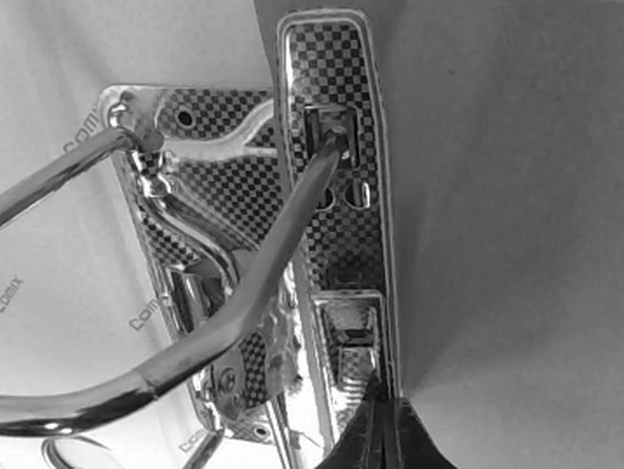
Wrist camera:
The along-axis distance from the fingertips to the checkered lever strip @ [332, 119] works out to 1 centimeter.
